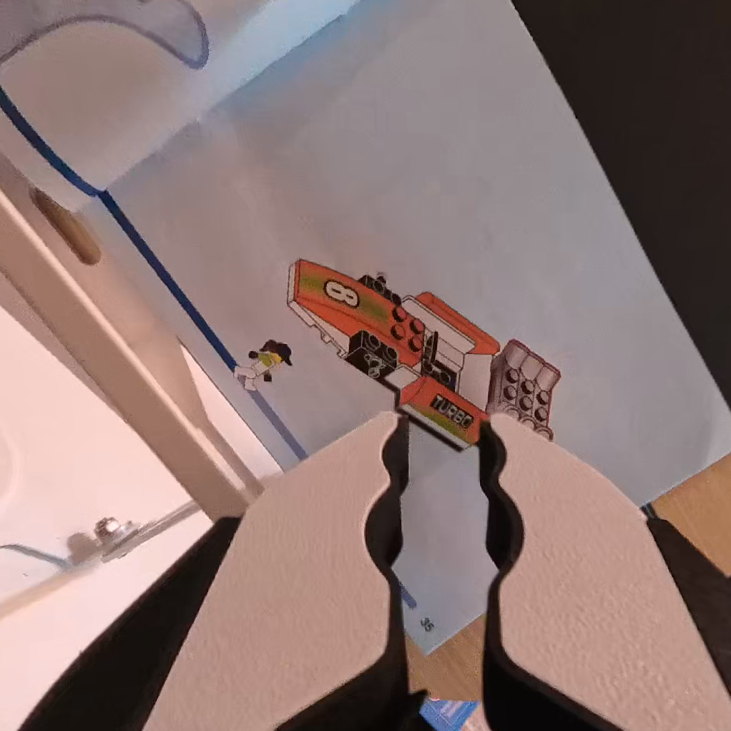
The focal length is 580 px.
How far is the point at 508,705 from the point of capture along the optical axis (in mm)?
64

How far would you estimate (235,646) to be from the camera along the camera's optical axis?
0.233 ft

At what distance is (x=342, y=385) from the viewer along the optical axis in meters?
0.137

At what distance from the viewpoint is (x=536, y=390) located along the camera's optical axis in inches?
5.32

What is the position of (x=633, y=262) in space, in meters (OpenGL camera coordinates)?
(0.063, 0.022, -0.131)

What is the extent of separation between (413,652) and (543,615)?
0.091 meters

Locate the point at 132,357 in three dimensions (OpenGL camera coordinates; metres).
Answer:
(-0.046, -0.001, -0.129)

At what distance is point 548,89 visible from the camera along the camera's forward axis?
0.130m

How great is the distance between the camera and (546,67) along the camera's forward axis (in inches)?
5.13

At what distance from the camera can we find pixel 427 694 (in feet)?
0.494

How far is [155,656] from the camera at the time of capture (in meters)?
0.071

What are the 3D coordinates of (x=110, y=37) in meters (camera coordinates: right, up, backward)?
(-0.047, 0.060, -0.131)

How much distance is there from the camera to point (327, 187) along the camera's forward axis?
0.443 feet
